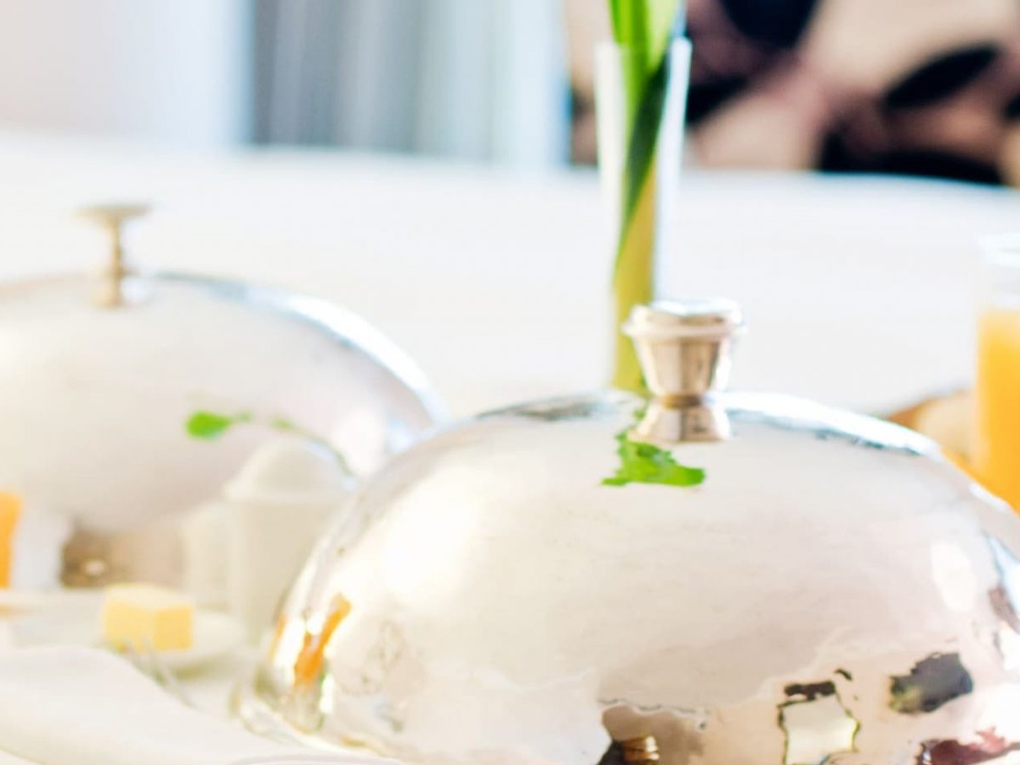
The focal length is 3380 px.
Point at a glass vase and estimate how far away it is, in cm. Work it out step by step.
Position in the image: (638, 180)
Edges: (629, 387), (672, 41)
Apparent size = √((672 - 629)² + (387 - 41)²) = 349 px
Physical size ≈ 12.7 cm
Depth = focal length × physical size / apparent size = 3380 × 12.7 / 349 = 123.0 cm
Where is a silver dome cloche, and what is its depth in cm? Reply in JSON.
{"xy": [692, 613], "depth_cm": 98.5}
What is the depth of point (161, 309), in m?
1.34
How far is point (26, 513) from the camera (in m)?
1.27
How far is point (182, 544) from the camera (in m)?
1.27
